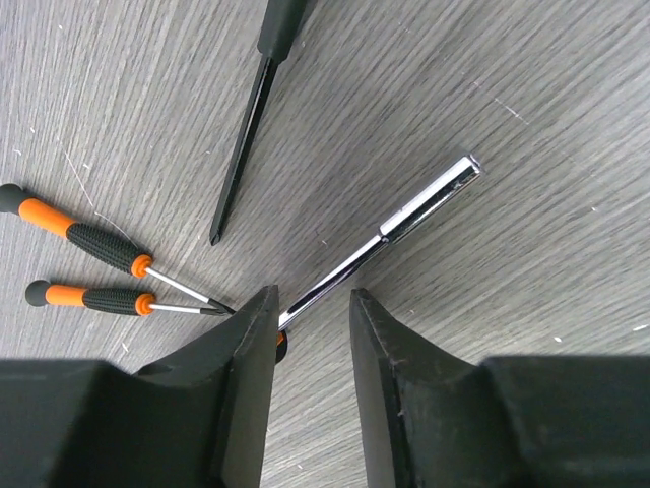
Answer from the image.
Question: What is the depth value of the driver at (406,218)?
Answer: Around 12.7 cm

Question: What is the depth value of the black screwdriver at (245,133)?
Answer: Around 13.3 cm

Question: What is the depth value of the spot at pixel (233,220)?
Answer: Around 16.1 cm

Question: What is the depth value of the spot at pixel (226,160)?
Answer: Around 15.0 cm

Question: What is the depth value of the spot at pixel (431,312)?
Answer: Around 14.0 cm

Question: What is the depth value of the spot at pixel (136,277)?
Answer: Around 18.6 cm

